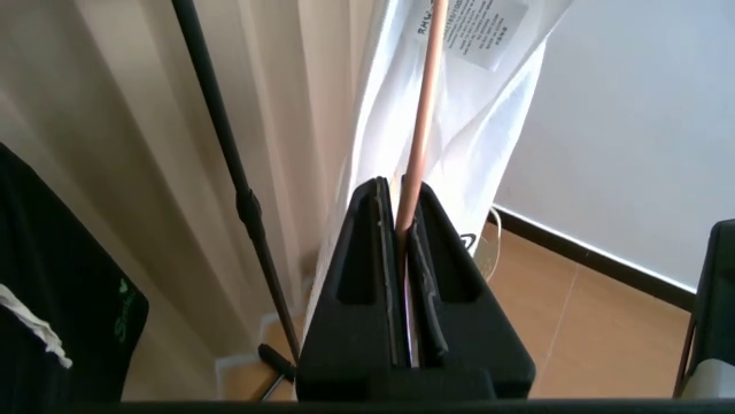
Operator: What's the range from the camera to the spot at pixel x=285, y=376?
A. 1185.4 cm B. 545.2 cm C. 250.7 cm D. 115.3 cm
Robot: D
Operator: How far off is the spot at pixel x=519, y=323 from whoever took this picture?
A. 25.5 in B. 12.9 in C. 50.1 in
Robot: C
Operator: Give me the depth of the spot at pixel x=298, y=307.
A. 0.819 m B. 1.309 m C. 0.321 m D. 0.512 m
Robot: B
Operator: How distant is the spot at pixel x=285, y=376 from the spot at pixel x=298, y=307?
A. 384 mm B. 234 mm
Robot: B
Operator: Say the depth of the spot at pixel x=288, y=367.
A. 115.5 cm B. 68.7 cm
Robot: A
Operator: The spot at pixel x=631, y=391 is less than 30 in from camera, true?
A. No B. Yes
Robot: A
